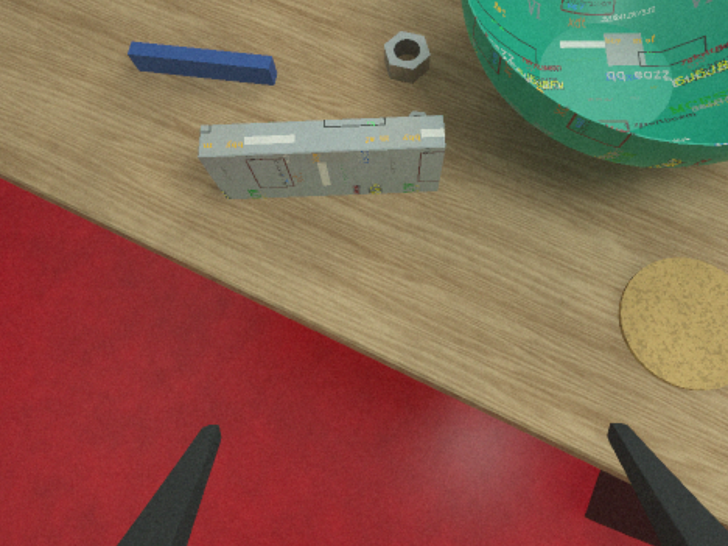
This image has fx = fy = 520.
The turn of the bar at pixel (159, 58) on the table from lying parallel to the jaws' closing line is 9°.
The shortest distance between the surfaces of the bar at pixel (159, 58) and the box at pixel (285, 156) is 7.5 cm.
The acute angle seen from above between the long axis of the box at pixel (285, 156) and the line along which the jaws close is 1°.
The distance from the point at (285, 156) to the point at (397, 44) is 14.8 cm.
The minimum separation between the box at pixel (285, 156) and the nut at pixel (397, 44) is 7.1 cm.
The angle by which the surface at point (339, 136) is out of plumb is 90°.
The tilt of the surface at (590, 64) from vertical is 90°.
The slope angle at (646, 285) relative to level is 0°.
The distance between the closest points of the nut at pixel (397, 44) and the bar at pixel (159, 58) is 8.6 cm.
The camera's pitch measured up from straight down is 18°.
